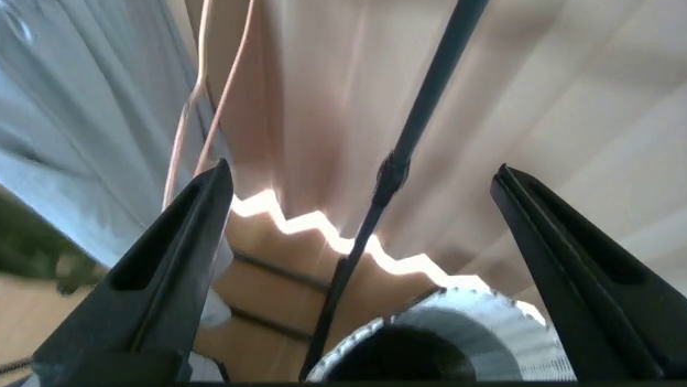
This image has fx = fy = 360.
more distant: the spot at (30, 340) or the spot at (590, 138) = spot at (30, 340)
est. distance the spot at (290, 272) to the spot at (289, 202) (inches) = 8.2
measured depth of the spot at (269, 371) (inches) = 37.4
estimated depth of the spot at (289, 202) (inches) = 41.9
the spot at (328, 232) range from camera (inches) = 44.3
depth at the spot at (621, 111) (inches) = 21.3
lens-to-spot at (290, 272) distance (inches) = 41.8
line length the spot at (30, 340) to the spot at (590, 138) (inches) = 53.6
